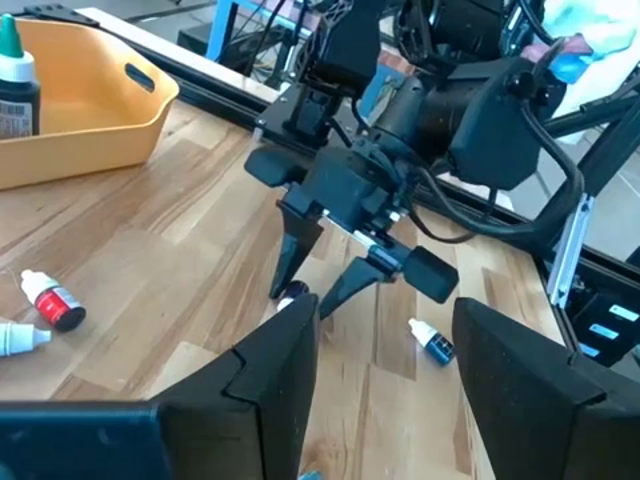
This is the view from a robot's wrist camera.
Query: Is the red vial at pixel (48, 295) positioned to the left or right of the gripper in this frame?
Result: left
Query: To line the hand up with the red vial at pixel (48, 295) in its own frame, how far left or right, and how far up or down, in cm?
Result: left by 19.9cm and down by 6.4cm
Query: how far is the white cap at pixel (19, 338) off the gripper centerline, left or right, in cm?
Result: left by 19.8cm
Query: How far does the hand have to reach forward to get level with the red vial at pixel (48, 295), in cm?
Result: 13.9cm
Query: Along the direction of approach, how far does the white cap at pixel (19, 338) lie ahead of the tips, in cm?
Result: 10.9cm
